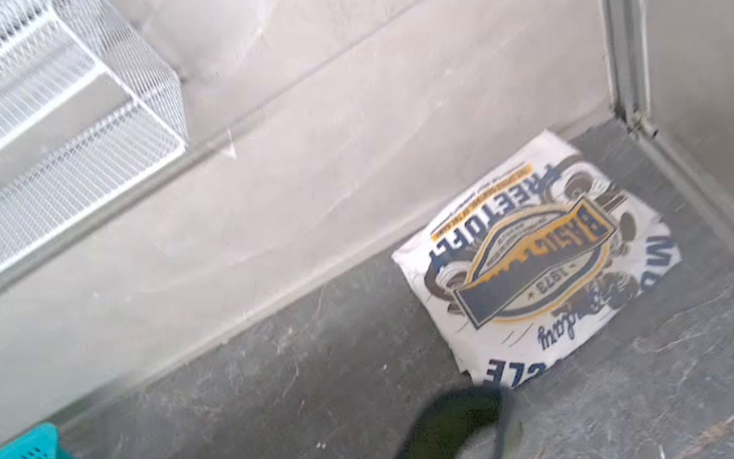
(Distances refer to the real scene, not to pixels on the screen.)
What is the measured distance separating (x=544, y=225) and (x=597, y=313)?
0.425 feet

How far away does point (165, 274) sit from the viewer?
2.338 ft

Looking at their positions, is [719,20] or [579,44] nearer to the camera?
[719,20]

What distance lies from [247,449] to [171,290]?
0.221m

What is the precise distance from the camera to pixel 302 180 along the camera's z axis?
0.662m

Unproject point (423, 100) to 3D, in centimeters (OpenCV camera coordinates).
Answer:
(6.5, -12.9, 62.3)

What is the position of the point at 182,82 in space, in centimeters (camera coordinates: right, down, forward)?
(-17.4, -12.7, 57.2)

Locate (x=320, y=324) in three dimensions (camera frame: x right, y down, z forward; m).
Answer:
(-0.058, 0.118, 0.699)

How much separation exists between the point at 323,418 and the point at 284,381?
8.4 centimetres

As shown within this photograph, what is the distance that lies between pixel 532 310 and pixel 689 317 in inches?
6.02

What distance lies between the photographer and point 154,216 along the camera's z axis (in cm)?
65.9

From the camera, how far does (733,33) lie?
447 millimetres

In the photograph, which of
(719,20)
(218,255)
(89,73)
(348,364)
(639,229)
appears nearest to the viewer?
(89,73)

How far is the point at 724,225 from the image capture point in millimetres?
521

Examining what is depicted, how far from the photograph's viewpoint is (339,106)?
61.3 cm

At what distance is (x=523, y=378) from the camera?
0.524 metres

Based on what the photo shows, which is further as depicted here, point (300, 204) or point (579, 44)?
point (300, 204)

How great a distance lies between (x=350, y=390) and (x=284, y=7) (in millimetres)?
374

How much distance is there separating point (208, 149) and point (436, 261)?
282 mm

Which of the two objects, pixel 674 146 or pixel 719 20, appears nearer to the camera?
pixel 719 20

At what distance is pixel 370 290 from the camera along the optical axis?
2.273ft

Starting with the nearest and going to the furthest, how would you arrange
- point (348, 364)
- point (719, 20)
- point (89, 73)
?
point (89, 73)
point (719, 20)
point (348, 364)

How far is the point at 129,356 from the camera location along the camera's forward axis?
788mm
